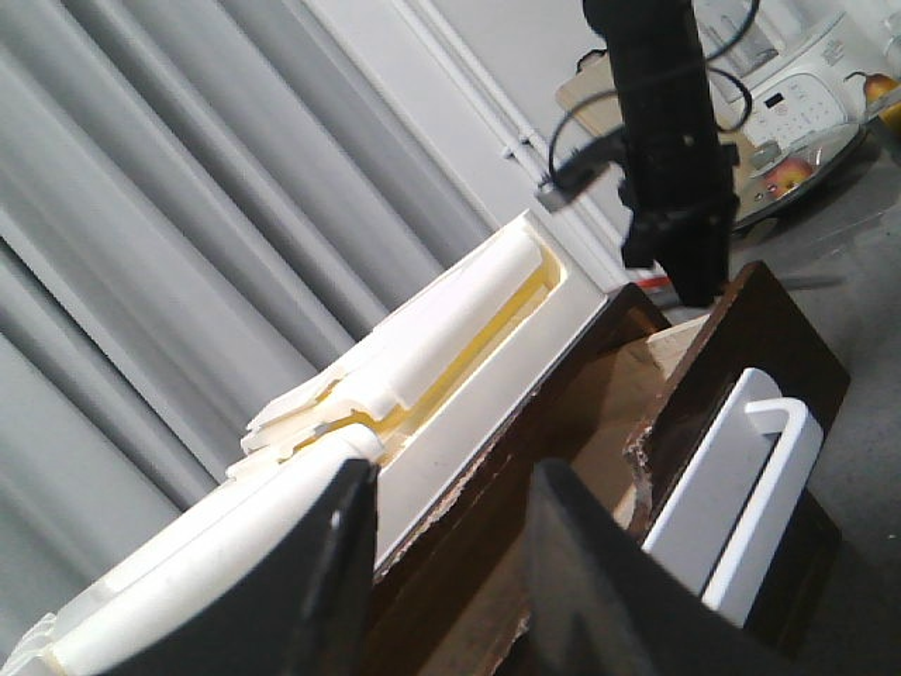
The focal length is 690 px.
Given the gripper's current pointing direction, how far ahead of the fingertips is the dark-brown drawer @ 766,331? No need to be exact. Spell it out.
two hundred four millimetres
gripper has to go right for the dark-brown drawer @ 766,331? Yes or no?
yes
